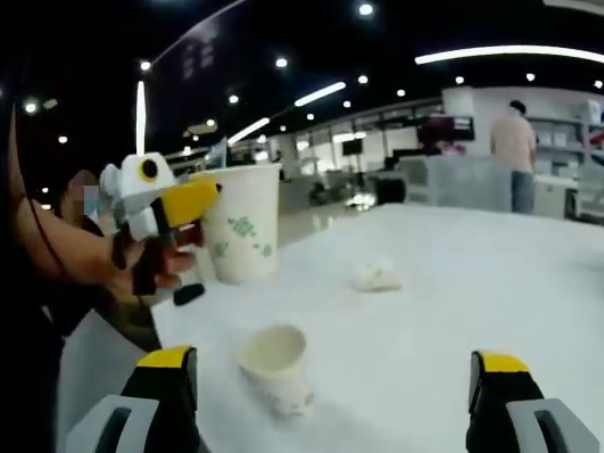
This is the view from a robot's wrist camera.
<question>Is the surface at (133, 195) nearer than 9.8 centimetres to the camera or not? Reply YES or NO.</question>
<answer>NO</answer>
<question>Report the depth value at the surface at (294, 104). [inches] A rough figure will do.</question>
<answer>198 inches</answer>
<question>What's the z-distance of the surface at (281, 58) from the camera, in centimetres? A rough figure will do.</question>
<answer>263 centimetres</answer>
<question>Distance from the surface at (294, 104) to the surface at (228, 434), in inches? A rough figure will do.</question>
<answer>225 inches</answer>
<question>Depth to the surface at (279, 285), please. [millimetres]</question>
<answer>567 millimetres</answer>
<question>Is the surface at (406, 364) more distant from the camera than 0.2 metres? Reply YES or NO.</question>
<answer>YES</answer>
